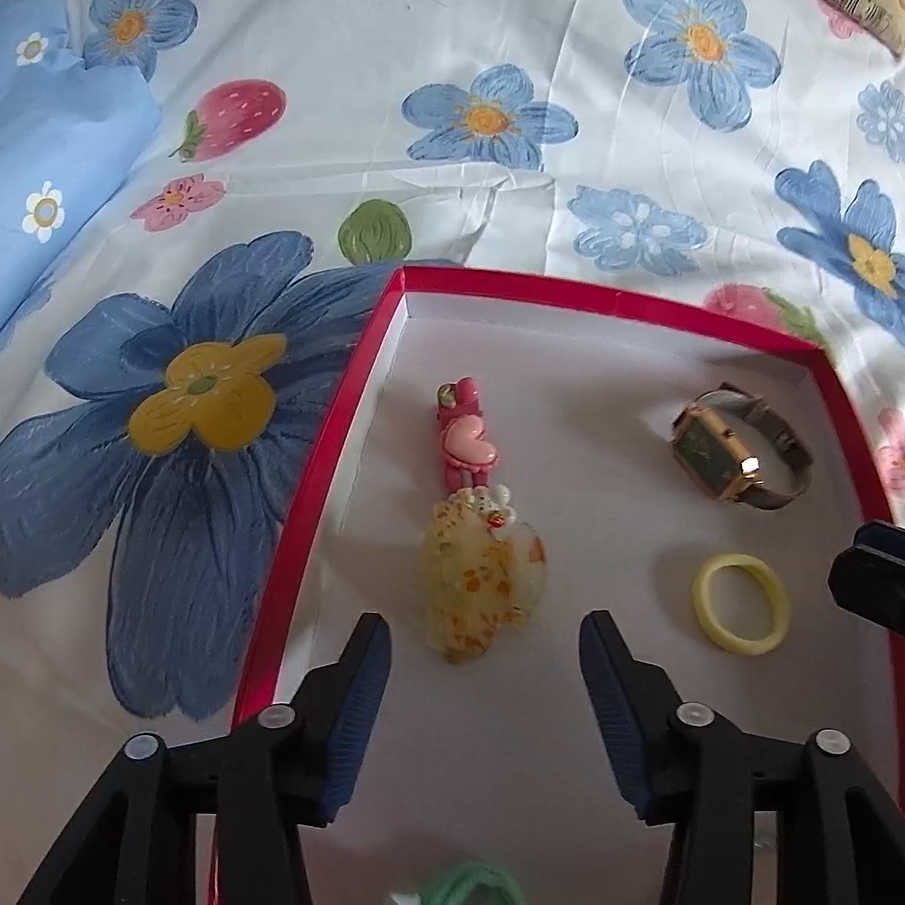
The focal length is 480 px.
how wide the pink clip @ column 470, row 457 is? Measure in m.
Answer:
About 0.016 meters, judging by the image.
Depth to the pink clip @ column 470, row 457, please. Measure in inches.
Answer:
Depth: 6.4 inches.
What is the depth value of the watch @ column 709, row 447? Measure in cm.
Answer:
The watch @ column 709, row 447 sits about 16.6 centimeters away.
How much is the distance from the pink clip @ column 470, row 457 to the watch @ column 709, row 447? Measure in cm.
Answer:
Approximately 8.9 centimeters.
